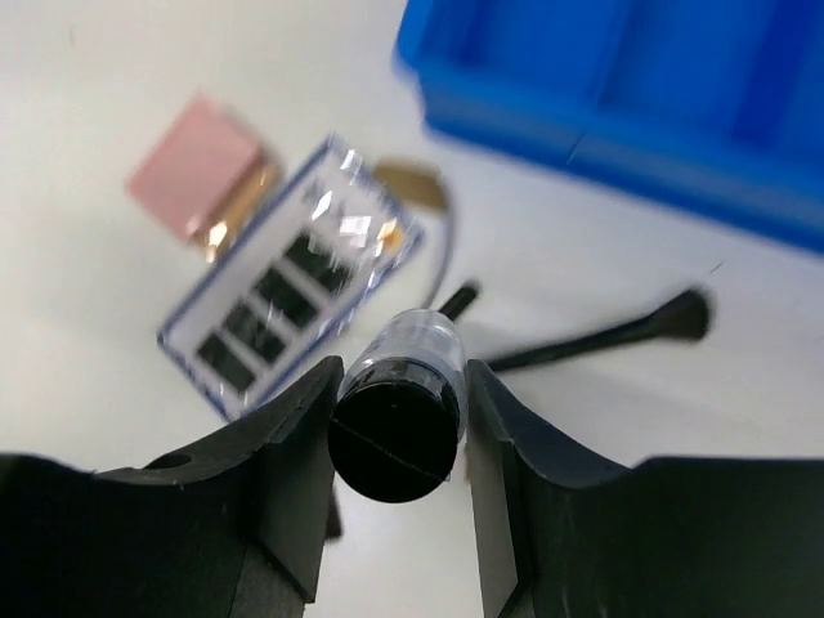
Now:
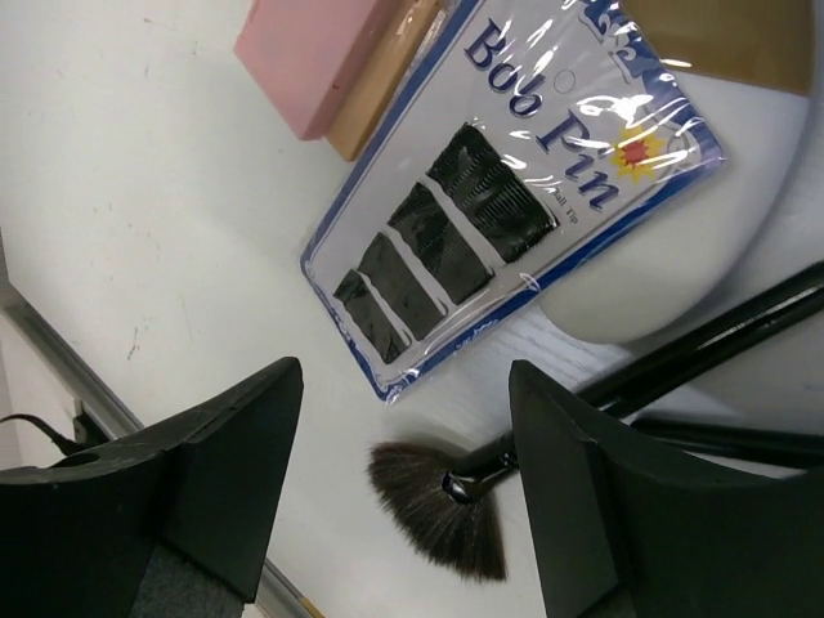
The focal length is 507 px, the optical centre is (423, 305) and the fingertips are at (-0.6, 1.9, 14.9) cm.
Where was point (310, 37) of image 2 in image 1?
[196, 183]
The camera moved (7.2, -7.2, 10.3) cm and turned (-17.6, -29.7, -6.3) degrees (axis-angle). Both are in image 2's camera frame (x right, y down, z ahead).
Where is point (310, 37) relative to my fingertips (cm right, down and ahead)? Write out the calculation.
Match in image 1: (196, 183)
Lens distortion: small
Without the rotation = (196, 183) rotated by (17.6, 29.7, 6.3) degrees = (488, 4)
Disparity in x = 488 - 310 = 178 px
Pixels from centre = 488 - 423 = 65 px
Depth = (focal length × move right - pixels from centre × move ahead) / disparity = (507 × 7.2 - 65 × 10.3) / 178 = (3650.4 - 669.5) / 178 = 2980.9 / 178 = 16.7 cm
Right of the camera = (x - centre x) × depth / focal length = (310 - 423) × 16.7 / 507 = -3.7 cm
Down from the camera = (y - centre y) × depth / focal length = (37 - 305) × 16.7 / 507 = -8.8 cm
Offset = (right, down, depth) - fingertips = (-3.7, -8.8, 16.7) - (-0.6, 1.9, 14.9) = (-3.1, -10.7, 1.8) cm
Would the fingertips close on that exact spot? no
